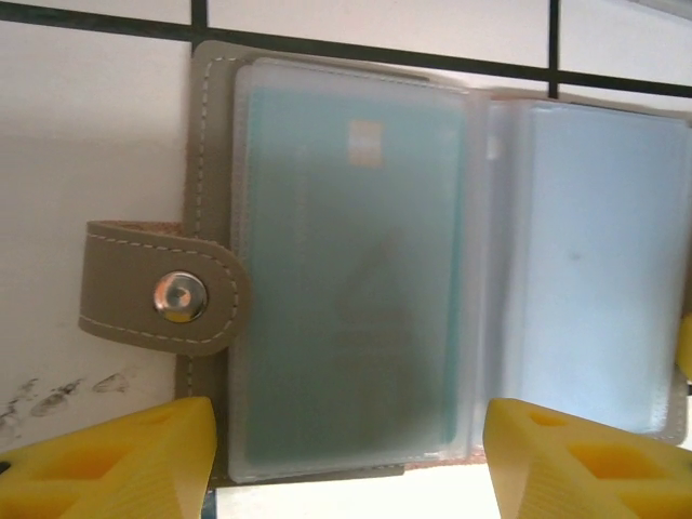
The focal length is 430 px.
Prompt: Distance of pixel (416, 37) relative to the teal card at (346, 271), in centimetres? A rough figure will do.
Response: about 7 centimetres

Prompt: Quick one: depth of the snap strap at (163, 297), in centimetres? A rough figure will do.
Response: about 9 centimetres

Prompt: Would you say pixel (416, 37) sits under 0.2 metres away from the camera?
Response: yes

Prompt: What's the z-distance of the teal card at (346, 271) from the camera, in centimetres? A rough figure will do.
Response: about 10 centimetres

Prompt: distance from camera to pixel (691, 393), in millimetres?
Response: about 136 millimetres

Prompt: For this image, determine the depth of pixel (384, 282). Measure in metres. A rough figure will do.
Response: about 0.10 metres

